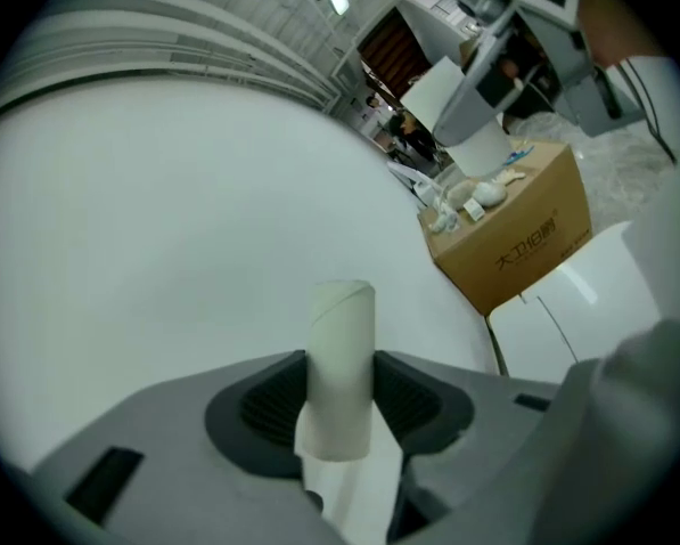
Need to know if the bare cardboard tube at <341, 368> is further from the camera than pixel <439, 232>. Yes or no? No
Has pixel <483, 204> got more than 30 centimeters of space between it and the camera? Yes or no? Yes
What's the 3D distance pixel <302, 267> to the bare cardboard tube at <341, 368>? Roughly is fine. 21 centimeters
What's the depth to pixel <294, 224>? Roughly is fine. 34 centimeters
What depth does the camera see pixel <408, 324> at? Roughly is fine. 37 centimeters
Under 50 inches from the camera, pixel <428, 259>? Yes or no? Yes
